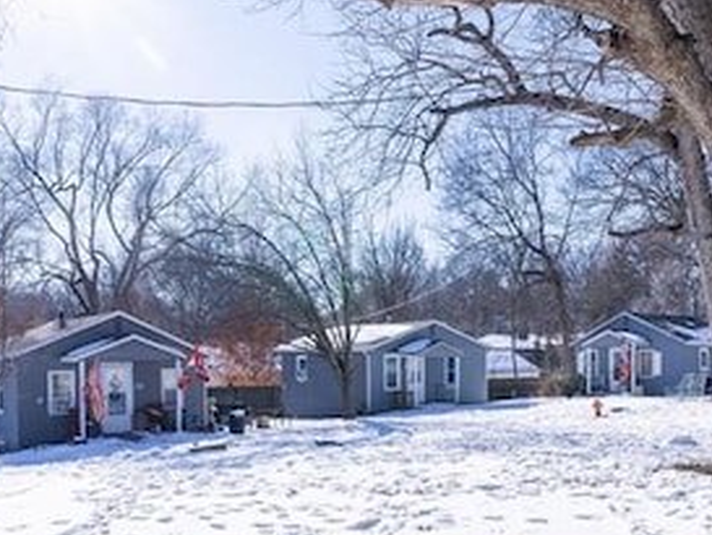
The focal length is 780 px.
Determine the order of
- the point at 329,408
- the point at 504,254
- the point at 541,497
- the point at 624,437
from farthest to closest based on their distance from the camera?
1. the point at 504,254
2. the point at 329,408
3. the point at 624,437
4. the point at 541,497

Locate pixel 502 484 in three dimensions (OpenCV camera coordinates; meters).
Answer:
(1.26, 1.87, 6.38)

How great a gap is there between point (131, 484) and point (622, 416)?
8.82 m

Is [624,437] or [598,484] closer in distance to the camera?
[598,484]

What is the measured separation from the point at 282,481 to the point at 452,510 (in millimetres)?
2751

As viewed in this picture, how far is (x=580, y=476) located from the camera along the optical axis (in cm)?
651

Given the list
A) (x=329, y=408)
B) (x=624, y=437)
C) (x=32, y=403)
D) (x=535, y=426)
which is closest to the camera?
(x=624, y=437)

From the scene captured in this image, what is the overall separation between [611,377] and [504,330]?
1076 inches

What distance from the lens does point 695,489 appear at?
5.58m

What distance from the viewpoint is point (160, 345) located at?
23.6 meters

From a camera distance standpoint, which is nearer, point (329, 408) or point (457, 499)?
point (457, 499)

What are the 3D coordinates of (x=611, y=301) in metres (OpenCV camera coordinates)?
(13.84, 1.93, 40.82)

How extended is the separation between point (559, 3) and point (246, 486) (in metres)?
5.19

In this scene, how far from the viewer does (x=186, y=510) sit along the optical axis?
6.50 metres

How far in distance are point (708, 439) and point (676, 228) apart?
1018cm

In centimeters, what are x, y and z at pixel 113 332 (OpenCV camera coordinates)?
(-695, 203, 2315)

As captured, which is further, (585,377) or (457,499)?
(585,377)

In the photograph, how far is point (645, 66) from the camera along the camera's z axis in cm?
634

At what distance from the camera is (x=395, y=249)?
4760 centimetres

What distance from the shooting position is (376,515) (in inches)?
218

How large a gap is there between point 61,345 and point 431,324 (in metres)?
14.2

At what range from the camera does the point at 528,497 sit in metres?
5.72

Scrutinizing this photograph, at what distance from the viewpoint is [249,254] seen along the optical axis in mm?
31462
